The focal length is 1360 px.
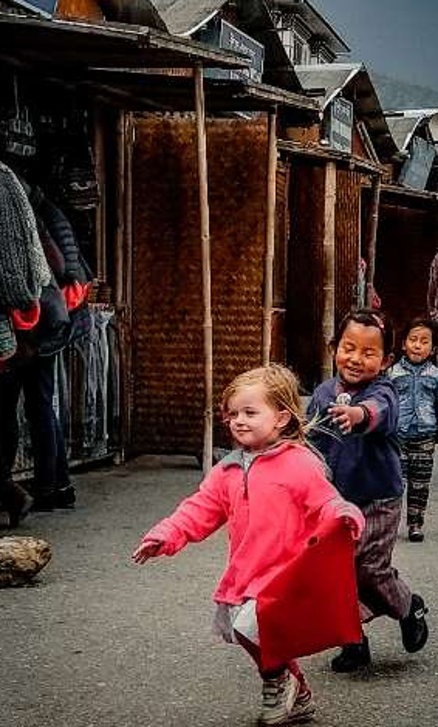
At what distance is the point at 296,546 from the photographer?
4152 millimetres

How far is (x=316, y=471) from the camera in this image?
4.20 metres

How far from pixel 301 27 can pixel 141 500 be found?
1204 inches

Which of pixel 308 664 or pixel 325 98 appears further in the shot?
pixel 325 98

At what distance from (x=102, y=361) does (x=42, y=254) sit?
2.60 m

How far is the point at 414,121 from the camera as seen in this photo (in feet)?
97.4

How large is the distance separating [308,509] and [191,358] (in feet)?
19.4

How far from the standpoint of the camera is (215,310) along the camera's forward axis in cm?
996

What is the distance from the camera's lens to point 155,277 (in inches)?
398

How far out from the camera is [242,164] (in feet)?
32.2

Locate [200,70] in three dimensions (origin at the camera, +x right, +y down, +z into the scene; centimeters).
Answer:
(-12, -181, 835)

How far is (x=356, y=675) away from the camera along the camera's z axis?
4.82 m

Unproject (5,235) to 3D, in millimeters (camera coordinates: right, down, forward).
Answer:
(-1107, -662, 7069)

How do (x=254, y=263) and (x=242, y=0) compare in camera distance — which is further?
(x=242, y=0)

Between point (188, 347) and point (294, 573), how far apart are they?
6058 mm

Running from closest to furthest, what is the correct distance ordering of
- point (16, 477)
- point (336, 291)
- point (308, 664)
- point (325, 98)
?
1. point (308, 664)
2. point (16, 477)
3. point (336, 291)
4. point (325, 98)

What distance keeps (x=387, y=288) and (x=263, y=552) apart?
15.5 meters

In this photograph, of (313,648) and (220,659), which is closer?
(313,648)

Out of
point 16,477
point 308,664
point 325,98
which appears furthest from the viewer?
point 325,98

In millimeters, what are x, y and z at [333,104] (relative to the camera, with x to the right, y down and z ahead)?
(1805, -4086, 21313)

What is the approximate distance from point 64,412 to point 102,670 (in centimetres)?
417

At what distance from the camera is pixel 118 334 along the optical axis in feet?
32.7

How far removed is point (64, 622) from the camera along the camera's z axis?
216 inches
